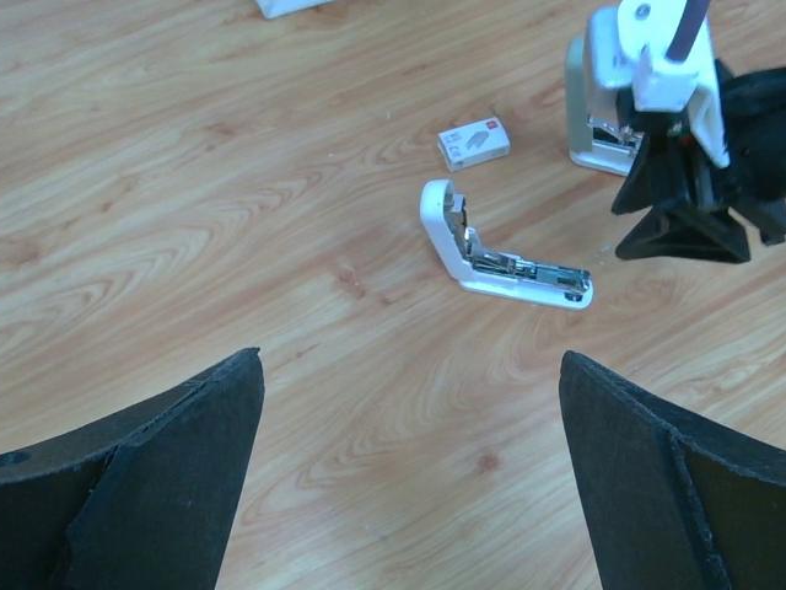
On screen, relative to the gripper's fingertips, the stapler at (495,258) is higher.
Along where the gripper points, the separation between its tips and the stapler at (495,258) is 0.187 m.
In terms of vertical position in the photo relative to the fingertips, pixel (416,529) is further down.
